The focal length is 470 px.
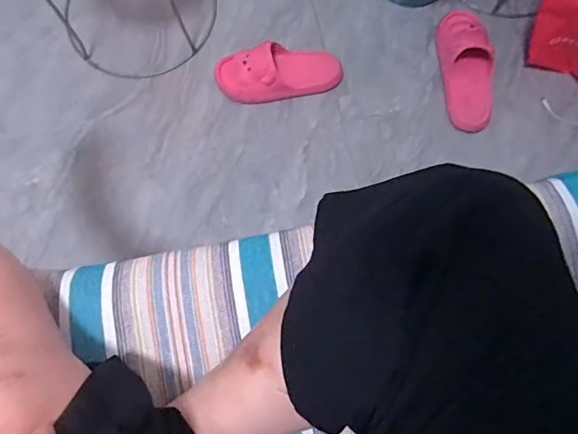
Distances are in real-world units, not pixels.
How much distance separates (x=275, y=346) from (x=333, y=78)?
0.816 metres

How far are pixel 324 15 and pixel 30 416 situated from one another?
3.533 feet

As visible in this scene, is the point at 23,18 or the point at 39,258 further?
the point at 23,18

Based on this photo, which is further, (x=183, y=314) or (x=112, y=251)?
(x=112, y=251)

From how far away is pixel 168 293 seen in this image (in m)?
0.446

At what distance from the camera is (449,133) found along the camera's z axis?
1.047 metres

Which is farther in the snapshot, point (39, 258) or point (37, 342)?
point (39, 258)

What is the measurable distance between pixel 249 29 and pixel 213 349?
2.971ft

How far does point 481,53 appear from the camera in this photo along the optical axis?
1025mm

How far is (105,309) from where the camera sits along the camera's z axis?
0.441 m

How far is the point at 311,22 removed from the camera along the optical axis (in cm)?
113.9

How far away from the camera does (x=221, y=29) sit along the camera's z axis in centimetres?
112.2

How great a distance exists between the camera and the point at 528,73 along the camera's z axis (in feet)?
3.544

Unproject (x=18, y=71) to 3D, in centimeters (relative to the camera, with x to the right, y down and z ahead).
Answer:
(-63.6, -34.2, 109.4)

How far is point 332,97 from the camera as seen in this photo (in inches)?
41.81

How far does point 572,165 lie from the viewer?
3.431 ft

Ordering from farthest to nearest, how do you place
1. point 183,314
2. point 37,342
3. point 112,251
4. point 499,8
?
point 499,8, point 112,251, point 183,314, point 37,342

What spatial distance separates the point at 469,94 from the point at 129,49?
79.4 cm

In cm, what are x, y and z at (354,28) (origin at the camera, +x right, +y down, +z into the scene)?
(15.6, -45.3, 112.0)

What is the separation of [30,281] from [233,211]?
584mm

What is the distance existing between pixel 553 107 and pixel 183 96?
859mm

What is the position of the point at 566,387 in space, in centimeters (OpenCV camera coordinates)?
(21.4, 13.2, 36.0)

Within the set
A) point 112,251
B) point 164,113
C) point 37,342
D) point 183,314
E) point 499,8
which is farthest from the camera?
point 499,8
